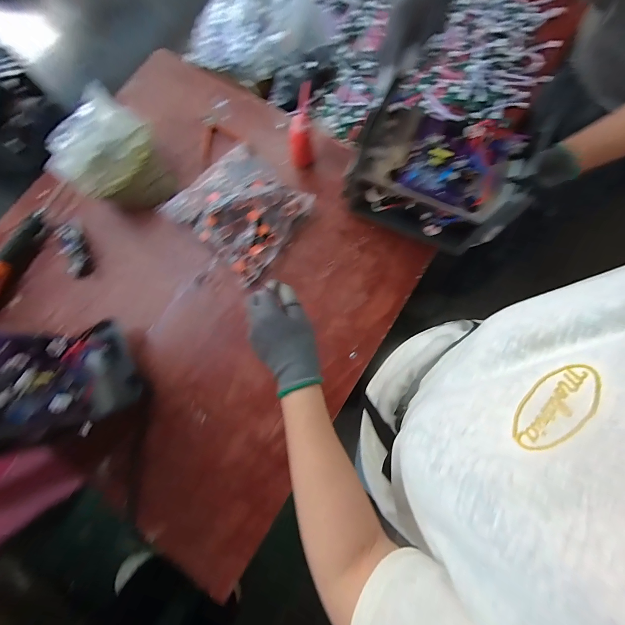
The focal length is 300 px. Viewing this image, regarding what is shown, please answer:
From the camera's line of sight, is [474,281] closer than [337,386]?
No

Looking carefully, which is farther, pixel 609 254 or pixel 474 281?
pixel 474 281

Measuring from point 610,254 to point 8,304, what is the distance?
137.9 centimetres

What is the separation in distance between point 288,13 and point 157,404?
3.041 ft

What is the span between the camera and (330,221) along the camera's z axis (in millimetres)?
594

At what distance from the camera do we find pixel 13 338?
414 mm

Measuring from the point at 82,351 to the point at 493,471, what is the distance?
0.546 m

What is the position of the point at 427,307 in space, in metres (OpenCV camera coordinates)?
(0.400, -0.016, 1.060)

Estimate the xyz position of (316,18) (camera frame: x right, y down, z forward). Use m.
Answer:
(0.011, -0.771, 0.797)

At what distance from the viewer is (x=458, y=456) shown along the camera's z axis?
0.197m

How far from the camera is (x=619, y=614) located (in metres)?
0.118

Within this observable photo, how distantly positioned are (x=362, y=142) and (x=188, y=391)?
1.657 ft

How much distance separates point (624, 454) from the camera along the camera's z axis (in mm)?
141

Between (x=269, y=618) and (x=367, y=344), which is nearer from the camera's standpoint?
(x=367, y=344)

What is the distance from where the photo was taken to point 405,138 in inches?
19.04

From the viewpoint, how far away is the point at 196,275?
577mm

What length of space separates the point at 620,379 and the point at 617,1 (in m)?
0.184

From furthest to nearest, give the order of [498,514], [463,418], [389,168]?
[389,168], [463,418], [498,514]

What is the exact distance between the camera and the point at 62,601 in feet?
3.347

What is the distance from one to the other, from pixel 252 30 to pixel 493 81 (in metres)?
0.590

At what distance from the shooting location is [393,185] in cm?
46.6

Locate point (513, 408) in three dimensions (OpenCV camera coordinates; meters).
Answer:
(0.131, 0.063, 0.199)

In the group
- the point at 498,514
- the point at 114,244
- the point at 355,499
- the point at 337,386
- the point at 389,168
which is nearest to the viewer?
the point at 498,514
